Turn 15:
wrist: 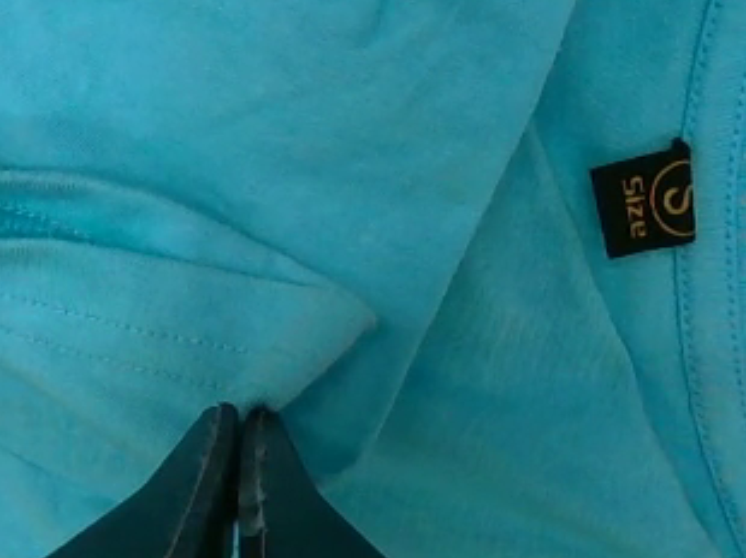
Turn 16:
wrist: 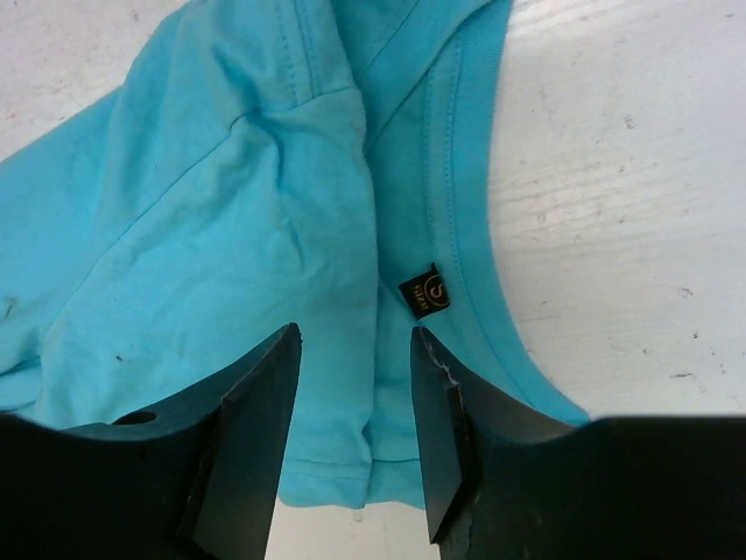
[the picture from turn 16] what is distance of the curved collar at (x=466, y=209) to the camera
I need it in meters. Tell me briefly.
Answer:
Close to 0.168 metres.
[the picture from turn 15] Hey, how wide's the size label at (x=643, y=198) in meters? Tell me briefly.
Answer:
Roughly 0.015 metres.
